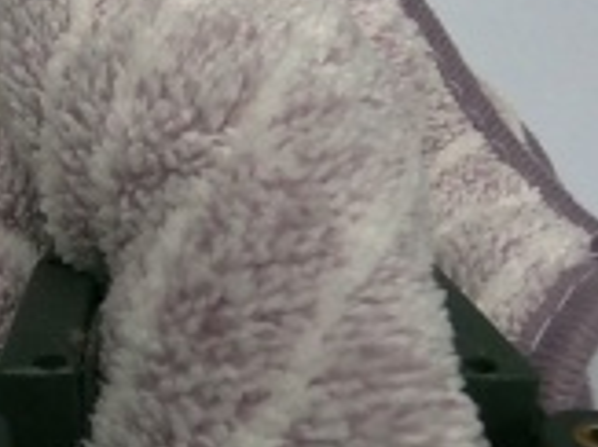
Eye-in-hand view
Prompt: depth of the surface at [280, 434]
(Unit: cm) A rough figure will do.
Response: I'd estimate 6 cm.

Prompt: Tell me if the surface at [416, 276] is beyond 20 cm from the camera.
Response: Nope.

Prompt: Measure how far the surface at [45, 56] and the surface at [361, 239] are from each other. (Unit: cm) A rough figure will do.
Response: Around 4 cm.

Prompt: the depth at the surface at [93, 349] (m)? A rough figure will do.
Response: Maybe 0.08 m.

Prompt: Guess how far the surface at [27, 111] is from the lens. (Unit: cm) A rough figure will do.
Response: I'd say 8 cm.

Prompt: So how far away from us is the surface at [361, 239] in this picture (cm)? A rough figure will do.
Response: It's roughly 7 cm from the lens.

